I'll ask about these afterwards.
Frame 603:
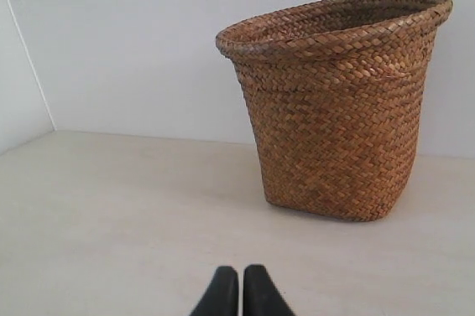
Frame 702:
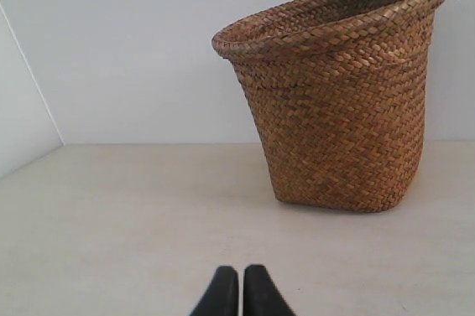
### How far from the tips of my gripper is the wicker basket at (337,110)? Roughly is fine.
Around 35 cm

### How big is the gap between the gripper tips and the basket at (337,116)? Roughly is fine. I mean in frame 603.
Around 35 cm

